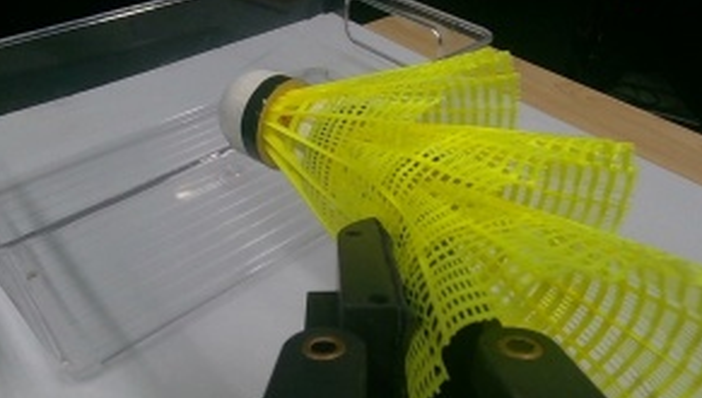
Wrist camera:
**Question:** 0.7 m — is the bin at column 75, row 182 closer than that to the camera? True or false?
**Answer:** True

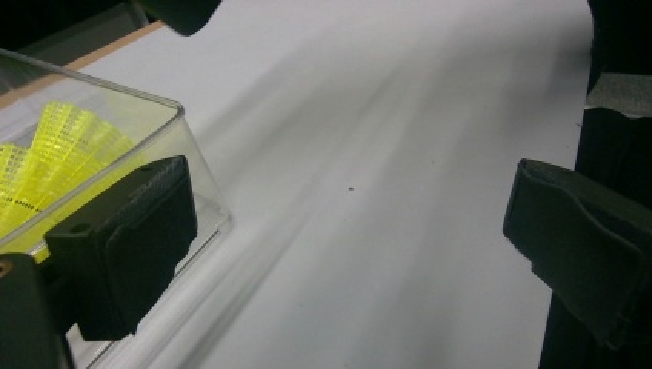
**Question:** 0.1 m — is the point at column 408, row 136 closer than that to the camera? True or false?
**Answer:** False

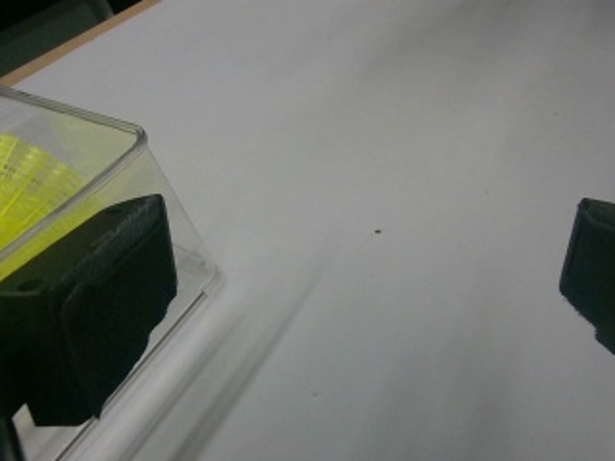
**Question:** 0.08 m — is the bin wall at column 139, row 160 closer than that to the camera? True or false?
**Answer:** False

